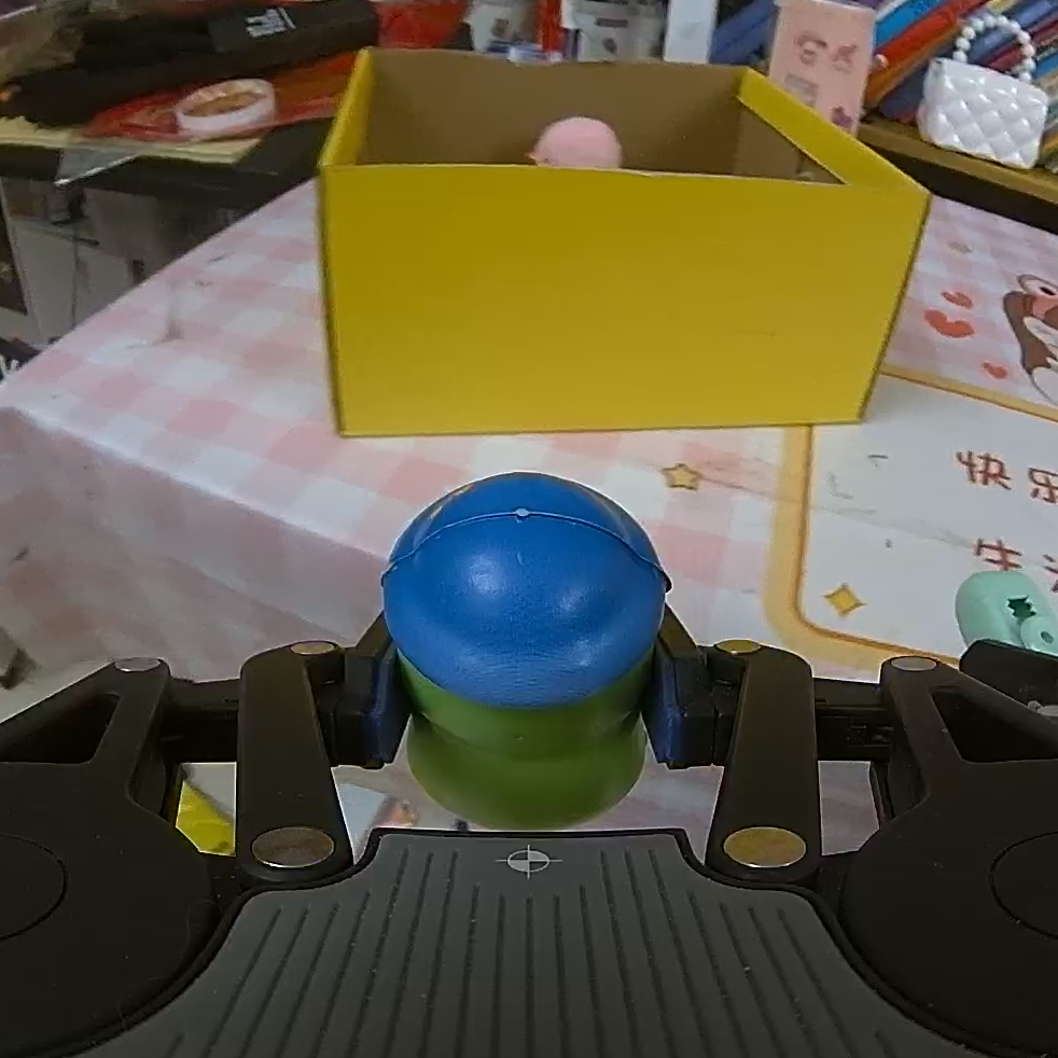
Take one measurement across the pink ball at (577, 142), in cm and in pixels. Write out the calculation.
Actual size ≈ 4.6 cm
Edge pixels: (536, 141), (619, 145)
Size in pixels = √((619 - 536)² + (145 - 141)²) = 83 px
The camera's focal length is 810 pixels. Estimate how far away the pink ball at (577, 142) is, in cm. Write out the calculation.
Depth = focal length × actual size / size in pixels = 810 × 4.6 / 83 = 44.9 cm
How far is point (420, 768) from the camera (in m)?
0.115
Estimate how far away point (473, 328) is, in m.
0.303
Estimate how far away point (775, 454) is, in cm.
34.1
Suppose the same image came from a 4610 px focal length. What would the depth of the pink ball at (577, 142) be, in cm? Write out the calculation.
Depth = focal length × actual size / size in pixels = 4610 × 4.6 / 83 = 255.5 cm
